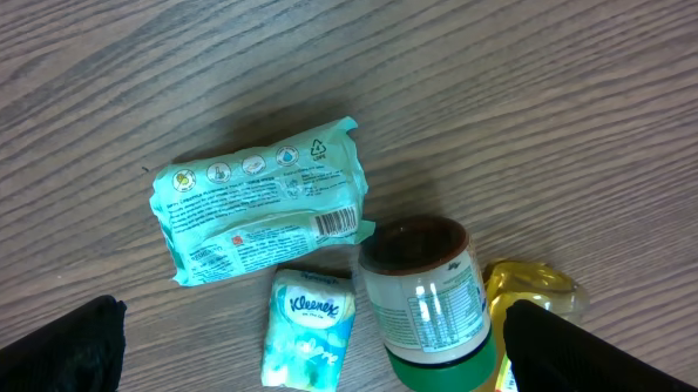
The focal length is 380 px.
Q1. How far in the gripper's pointing direction does the teal wipes pack at (312, 305) lie beyond the fingertips?
A1. 107 millimetres

Q2. fingertips to the green lid at (453, 373), full move in tool frame pls
A2. Right 70 millimetres; down 112 millimetres; forward 73 millimetres

Q3. What's the sideways correction so the jaws line up with the green-lidded jar at (417, 261)?
A3. Right 49 millimetres

Q4. Can you tell me the distance from the gripper's fingers to the teal packet at (258, 204)?
A4. 129 millimetres

Q5. How far away along the pointing direction is the green-lidded jar at (417, 261) from the gripper fingertips?
A5. 94 millimetres

